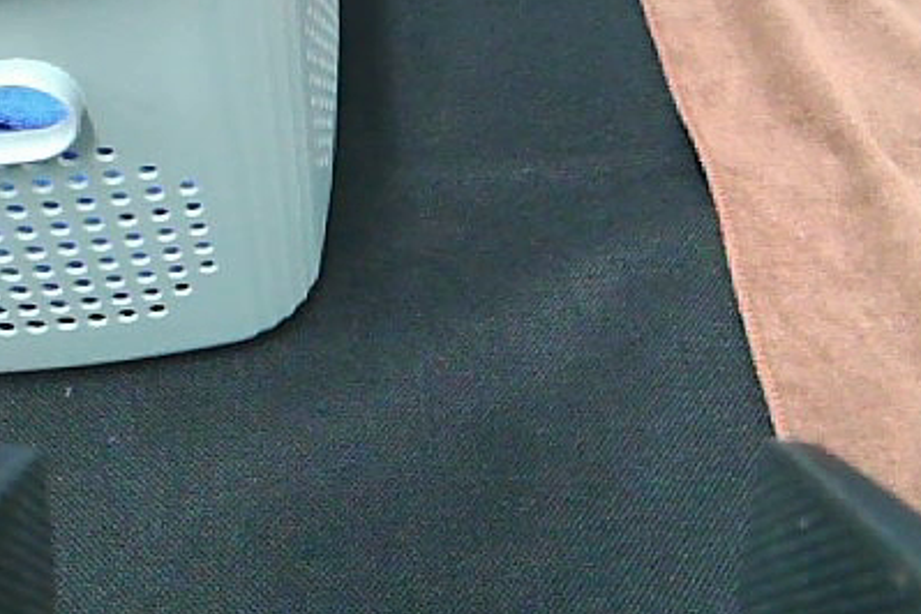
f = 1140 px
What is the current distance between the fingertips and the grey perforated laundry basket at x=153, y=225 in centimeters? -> 24.7 centimetres.
